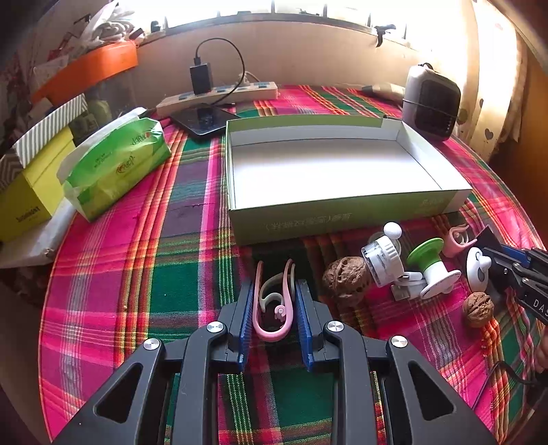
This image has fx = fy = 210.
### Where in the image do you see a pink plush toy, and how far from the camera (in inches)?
not visible

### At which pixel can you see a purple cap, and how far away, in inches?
not in this picture

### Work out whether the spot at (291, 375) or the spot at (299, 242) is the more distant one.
the spot at (299, 242)

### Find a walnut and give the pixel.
(346, 279)

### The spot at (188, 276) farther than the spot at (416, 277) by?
roughly 0.8 in

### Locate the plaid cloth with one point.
(164, 266)

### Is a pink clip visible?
yes

